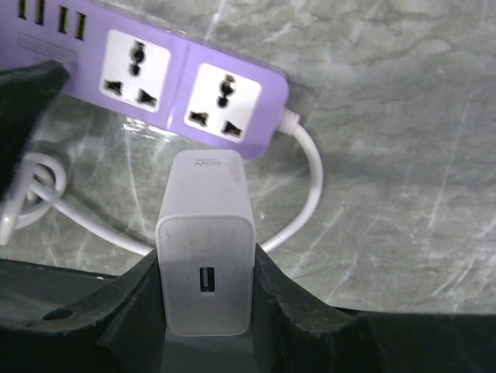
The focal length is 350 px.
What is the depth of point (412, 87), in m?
0.195
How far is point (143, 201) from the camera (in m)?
0.252
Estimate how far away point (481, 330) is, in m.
0.033
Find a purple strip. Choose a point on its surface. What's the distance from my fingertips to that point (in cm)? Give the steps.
Where the fingertips would meet: pixel (209, 252), depth ≈ 14.9 cm
Purple strip: pixel (183, 62), depth ≈ 17.6 cm
Forward = object depth − fingertip depth = 17.6 − 14.9 = 2.7 cm
Right of the fingertips ≈ -1.4 cm
Down from the fingertips ≈ -9.4 cm
Straight-line distance = √(forward² + right² + down²) = √(2.7² + (-1.4)² + (-9.4)²) = 9.9 cm
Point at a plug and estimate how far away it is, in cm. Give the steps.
Location: (202, 220)
Opposite edges: (156, 243), (255, 243)
Span in the image = 255 − 156 = 99 px
Physical span ≈ 3.1 cm
Depth = focal length × physical span / span in the image = 350 × 3.1 / 99 = 11.0 cm
